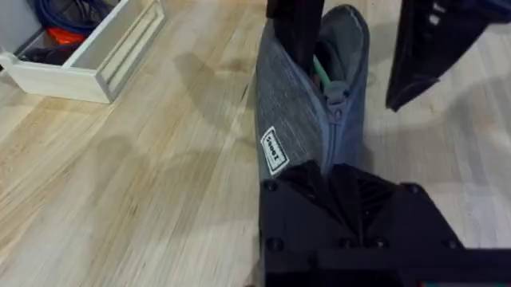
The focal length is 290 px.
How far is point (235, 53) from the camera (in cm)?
38.5
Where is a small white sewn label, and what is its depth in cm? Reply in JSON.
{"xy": [277, 159], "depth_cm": 23.3}
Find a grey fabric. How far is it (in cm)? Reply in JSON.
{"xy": [314, 119], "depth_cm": 20.9}
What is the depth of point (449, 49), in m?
0.141
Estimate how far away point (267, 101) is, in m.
0.246
